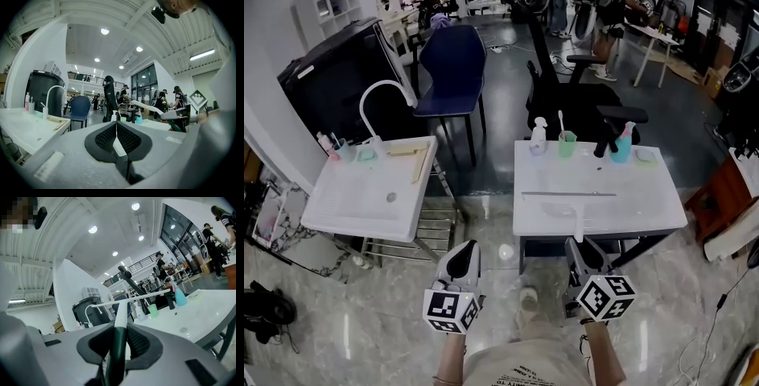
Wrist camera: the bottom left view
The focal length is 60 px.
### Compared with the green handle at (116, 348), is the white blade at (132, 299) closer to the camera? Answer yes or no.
no

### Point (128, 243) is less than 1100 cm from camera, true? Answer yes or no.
yes

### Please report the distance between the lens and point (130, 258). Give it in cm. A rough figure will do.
583 cm

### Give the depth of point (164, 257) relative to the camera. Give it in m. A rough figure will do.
4.38 m

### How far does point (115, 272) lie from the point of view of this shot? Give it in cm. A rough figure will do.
650 cm

